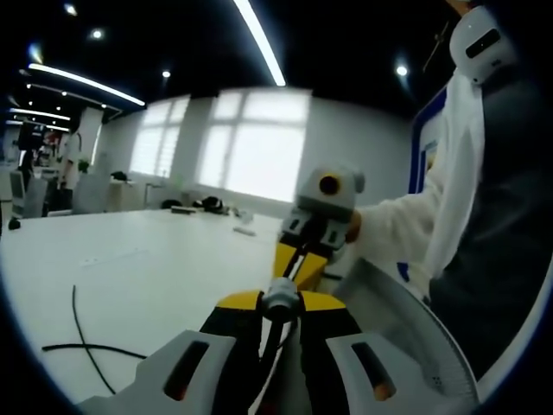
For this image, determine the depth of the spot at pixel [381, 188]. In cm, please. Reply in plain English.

The distance from the camera to the spot at pixel [381, 188] comes out to 229 cm.

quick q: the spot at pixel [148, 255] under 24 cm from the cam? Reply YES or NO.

NO

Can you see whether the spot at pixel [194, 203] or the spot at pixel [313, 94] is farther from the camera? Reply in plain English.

Given the spot at pixel [194, 203] and the spot at pixel [313, 94], the farther one from the lens is the spot at pixel [313, 94].

